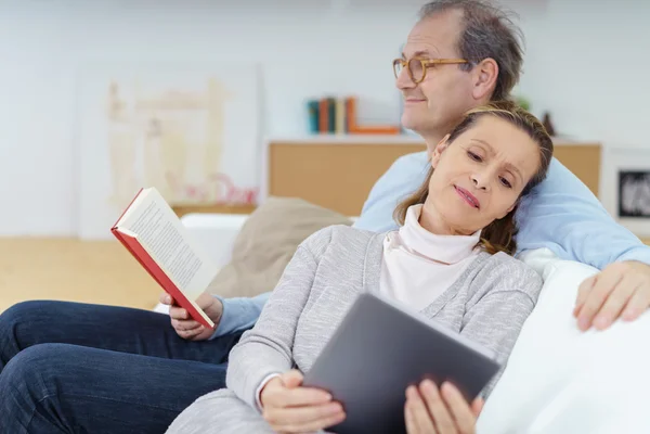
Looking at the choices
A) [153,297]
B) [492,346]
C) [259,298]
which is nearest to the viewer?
[492,346]

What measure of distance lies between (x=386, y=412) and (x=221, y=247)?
1.76m

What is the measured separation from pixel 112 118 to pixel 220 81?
688mm

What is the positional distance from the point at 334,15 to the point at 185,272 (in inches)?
138

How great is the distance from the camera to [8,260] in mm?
4141

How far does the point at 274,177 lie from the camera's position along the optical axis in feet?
14.5

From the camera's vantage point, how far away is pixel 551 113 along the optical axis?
4.70 m

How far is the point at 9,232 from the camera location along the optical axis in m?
4.79

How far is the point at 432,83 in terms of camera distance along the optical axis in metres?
1.75

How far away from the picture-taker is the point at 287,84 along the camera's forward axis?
4.69 meters

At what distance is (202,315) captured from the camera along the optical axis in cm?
141

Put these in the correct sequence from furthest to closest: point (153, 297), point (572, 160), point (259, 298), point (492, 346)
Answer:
point (572, 160) → point (153, 297) → point (259, 298) → point (492, 346)

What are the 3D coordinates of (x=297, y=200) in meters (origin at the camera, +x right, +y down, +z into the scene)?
(-0.10, -0.06, 2.76)

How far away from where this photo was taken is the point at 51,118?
4.70 m

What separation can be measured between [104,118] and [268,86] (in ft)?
3.29

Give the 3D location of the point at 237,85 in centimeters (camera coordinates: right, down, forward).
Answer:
(-53, -80, 466)

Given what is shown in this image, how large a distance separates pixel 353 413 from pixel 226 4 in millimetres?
3982

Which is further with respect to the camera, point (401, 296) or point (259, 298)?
point (259, 298)

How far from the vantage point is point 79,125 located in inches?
185

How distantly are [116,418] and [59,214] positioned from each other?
12.5 ft

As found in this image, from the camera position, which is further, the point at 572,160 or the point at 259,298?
the point at 572,160

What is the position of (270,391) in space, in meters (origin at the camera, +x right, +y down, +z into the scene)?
(-0.07, 0.23, 1.02)

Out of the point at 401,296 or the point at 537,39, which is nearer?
the point at 401,296
